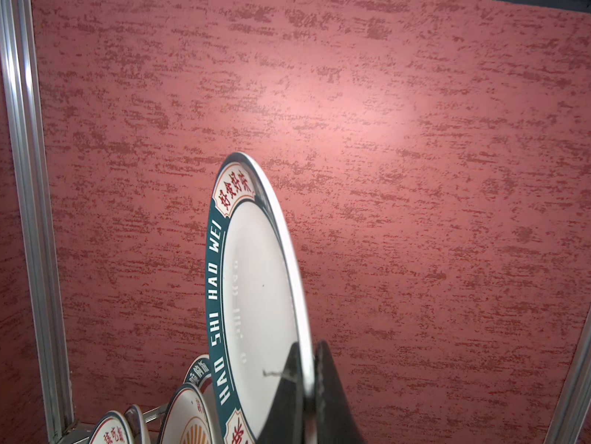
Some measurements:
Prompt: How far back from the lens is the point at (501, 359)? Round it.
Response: 0.55 meters

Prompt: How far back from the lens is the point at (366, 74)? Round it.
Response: 0.44 meters

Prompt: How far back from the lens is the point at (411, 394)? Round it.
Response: 0.58 meters

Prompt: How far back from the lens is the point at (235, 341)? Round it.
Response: 0.18 meters

